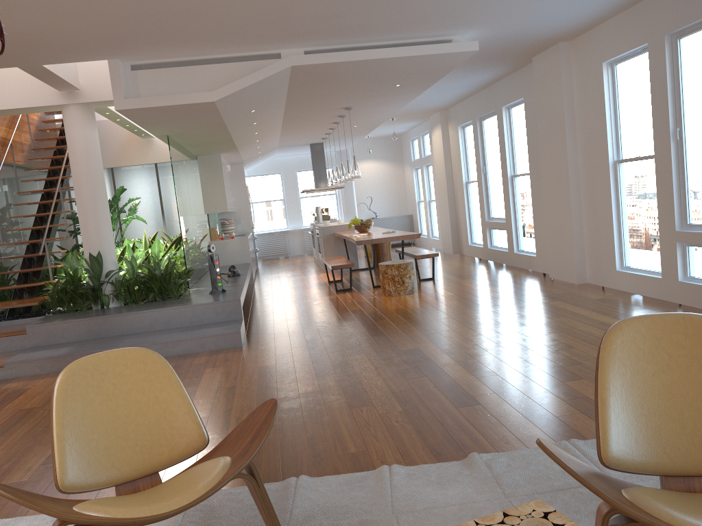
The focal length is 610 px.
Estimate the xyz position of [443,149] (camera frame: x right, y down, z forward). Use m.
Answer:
(1.75, -2.13, 11.44)

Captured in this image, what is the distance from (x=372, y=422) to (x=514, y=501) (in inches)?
45.0

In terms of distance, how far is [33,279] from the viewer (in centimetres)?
727

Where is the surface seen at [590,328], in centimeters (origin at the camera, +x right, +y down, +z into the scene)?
(193, 53, 491)

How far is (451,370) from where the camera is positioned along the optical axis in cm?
419

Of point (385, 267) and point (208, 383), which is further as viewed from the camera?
point (385, 267)

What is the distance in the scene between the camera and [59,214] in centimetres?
808

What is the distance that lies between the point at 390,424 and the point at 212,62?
3.92 meters

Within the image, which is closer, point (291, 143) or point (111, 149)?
point (111, 149)

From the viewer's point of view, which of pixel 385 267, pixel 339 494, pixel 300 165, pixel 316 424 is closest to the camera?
pixel 339 494

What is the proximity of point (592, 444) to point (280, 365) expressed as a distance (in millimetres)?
2640

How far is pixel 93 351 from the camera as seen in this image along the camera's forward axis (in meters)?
5.49

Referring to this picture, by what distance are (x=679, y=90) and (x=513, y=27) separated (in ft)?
5.26

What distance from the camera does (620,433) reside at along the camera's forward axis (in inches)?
74.8

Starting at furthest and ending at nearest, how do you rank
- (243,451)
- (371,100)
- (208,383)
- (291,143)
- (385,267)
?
(291,143) > (371,100) > (385,267) > (208,383) > (243,451)

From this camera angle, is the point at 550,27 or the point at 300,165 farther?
the point at 300,165

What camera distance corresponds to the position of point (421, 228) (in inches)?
573

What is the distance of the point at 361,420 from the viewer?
11.2 feet

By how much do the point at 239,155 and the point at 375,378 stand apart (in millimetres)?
7690

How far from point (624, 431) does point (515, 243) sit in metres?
7.29

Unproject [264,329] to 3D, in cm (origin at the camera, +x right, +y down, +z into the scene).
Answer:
(-90, 69, 638)

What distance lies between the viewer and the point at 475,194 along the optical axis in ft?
34.7

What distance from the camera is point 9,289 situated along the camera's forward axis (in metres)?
7.34
